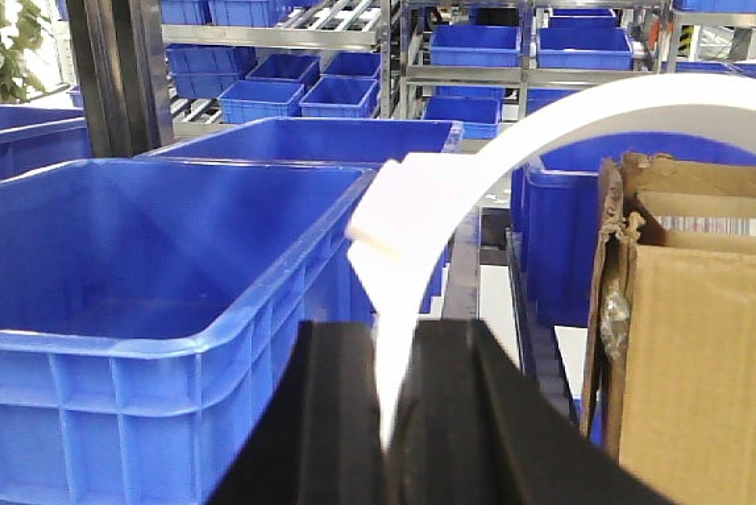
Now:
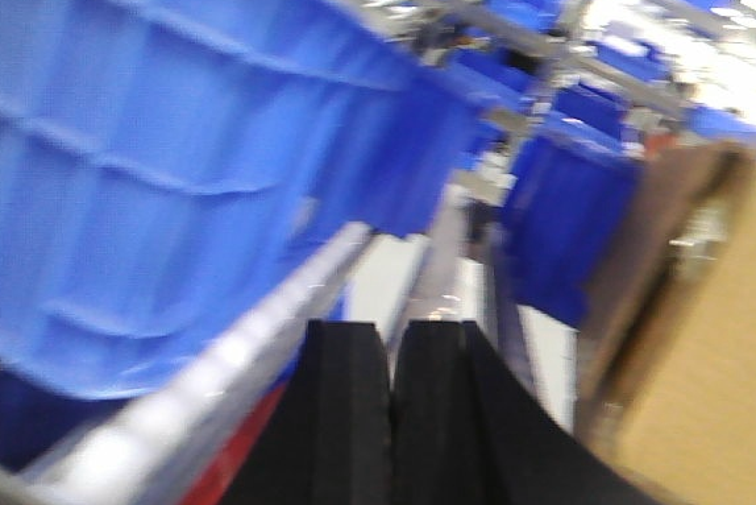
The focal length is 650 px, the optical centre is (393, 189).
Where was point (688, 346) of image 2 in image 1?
[636, 407]
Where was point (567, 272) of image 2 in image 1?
[573, 282]
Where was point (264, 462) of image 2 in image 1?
on the gripper
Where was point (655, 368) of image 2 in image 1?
[619, 431]
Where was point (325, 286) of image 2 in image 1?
hidden
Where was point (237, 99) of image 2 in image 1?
[210, 424]
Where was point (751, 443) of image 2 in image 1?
[715, 464]
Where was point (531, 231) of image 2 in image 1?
[530, 256]
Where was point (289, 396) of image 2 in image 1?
on the gripper
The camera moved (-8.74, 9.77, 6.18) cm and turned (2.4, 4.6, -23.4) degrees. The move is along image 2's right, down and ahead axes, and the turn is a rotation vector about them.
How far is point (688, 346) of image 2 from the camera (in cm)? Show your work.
Same point in image 1: (636, 407)
Lens distortion: small
Without the rotation = (636, 407) rotated by (-2.4, -4.6, 23.4) degrees = (473, 501)
Parallax in x = 473 − 688 = -215 px
Pixels from centre = 473 − 393 = 80 px
Depth = (focal length × move right − pixels from centre × move ahead) / parallax = (650 × (-8.74) − 80 × 6.18) / (-215) = (-5681 − 494.4) / (-215) = -6175.4 / (-215) = 28.7 cm
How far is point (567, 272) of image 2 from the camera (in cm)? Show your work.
Same point in image 1: (573, 282)
Lens distortion: small
Without the rotation = (573, 282) rotated by (-2.4, -4.6, 23.4) degrees = (464, 361)
Parallax in x = 464 − 567 = -103 px
Pixels from centre = 464 − 393 = 71 px
Depth = (focal length × move right − pixels from centre × move ahead) / parallax = (650 × (-8.74) − 71 × 6.18) / (-103) = (-5681 − 438.78) / (-103) = -6119.78 / (-103) = 59.4 cm
